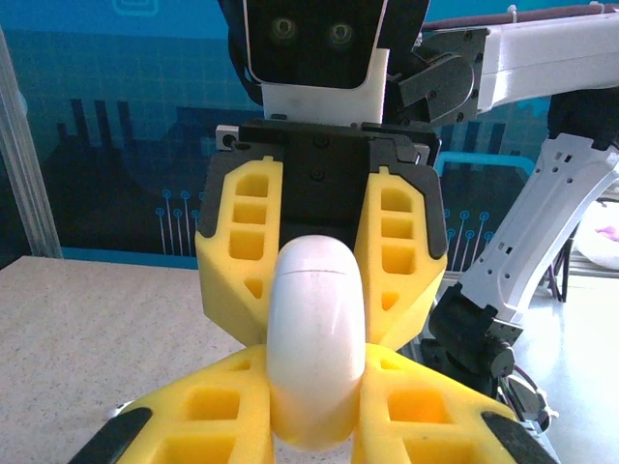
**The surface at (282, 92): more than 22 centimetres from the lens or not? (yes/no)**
no

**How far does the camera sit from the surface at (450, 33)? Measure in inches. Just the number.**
8.9

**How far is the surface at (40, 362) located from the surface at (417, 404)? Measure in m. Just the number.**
0.592

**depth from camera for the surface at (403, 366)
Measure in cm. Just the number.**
7.5

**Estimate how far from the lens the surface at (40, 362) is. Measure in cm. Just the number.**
49.8

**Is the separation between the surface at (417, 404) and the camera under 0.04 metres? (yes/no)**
no

